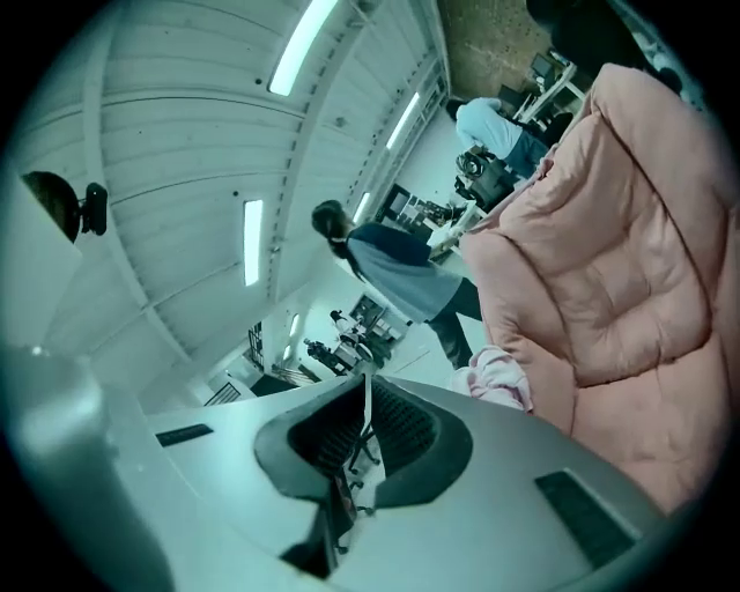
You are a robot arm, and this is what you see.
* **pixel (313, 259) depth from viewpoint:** 4.249 m
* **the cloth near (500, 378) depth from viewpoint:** 0.281 m
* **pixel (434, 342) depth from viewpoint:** 2.372 m
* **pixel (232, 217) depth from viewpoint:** 1.700 m
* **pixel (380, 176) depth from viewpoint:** 3.924 m
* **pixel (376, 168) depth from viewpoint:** 3.363 m
